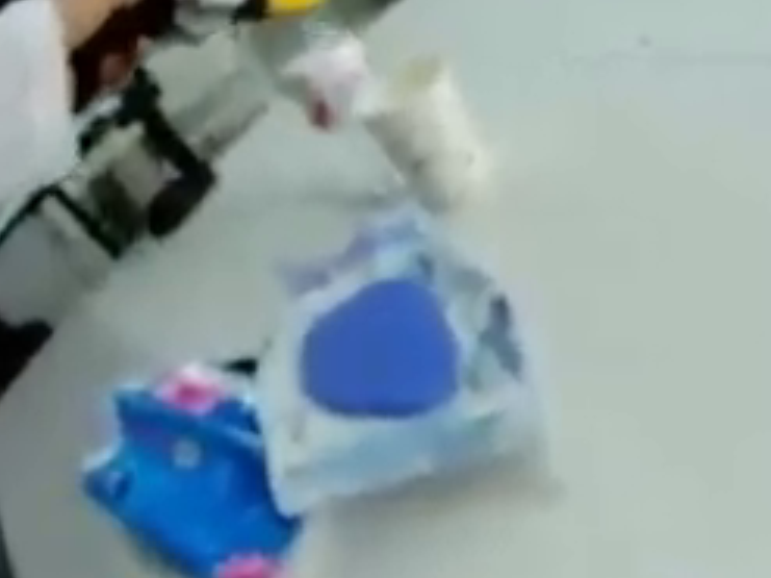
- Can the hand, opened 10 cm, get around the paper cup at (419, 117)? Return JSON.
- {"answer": true}
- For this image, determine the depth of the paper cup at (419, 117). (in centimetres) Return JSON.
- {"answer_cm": 37.9}
